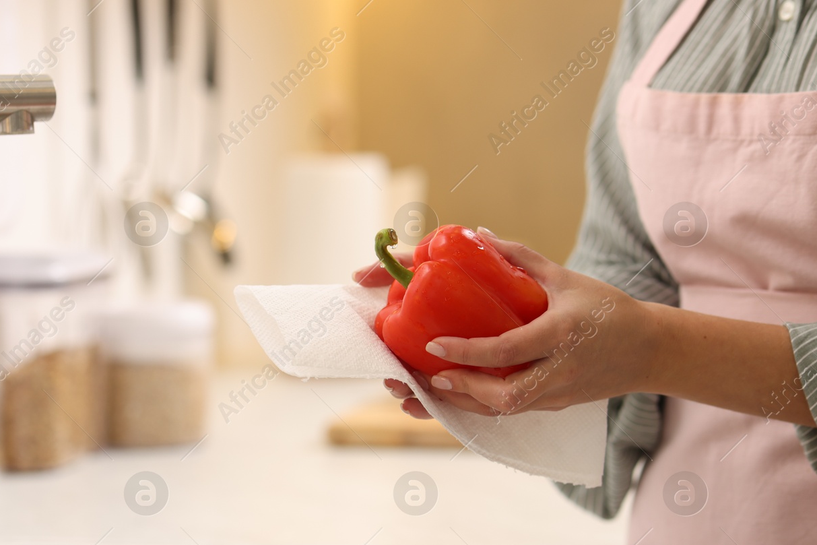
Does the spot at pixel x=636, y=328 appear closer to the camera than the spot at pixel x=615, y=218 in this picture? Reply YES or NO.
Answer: YES
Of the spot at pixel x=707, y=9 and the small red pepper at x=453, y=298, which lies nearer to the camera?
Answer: the small red pepper at x=453, y=298
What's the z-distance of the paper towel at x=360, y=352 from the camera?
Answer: 72.1 centimeters
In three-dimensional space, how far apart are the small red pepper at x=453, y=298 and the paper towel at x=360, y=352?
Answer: 5.0 centimeters
